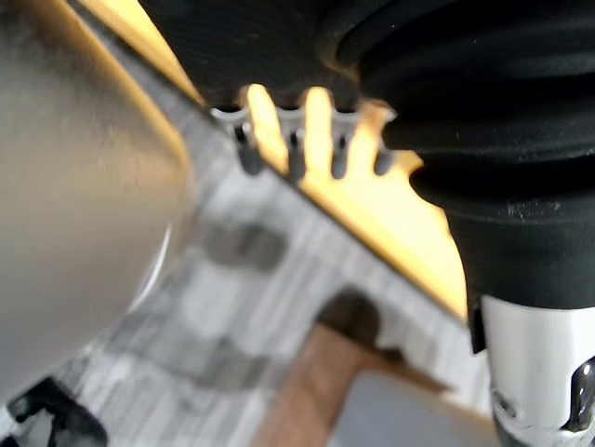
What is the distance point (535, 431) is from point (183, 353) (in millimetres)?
576

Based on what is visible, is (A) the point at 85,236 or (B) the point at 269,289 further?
(B) the point at 269,289

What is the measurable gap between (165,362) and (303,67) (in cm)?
58.2

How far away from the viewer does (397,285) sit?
2.736 ft

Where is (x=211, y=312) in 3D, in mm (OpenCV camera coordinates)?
(-187, 160, 560)

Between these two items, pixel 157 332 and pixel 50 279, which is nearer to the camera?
pixel 50 279

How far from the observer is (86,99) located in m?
0.104

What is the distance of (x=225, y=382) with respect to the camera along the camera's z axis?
1.882 feet

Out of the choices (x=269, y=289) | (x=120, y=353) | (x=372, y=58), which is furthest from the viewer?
(x=269, y=289)

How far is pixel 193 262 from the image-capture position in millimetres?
545

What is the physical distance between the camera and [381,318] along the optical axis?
31.49 inches

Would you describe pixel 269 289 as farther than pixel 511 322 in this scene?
Yes

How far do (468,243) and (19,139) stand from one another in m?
0.121

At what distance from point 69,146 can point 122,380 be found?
21.18 inches

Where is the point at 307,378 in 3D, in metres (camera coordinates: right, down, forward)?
(0.002, 0.310, 0.598)

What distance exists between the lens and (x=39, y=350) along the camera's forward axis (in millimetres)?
111

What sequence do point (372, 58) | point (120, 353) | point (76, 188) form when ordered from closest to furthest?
1. point (372, 58)
2. point (76, 188)
3. point (120, 353)

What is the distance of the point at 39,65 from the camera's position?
0.087 metres

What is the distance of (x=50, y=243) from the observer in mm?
98

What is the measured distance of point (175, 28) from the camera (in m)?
0.063

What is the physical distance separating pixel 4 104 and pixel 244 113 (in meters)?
0.072

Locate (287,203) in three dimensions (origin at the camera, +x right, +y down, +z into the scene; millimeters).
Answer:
(-42, -65, 651)

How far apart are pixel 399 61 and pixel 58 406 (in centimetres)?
60.9
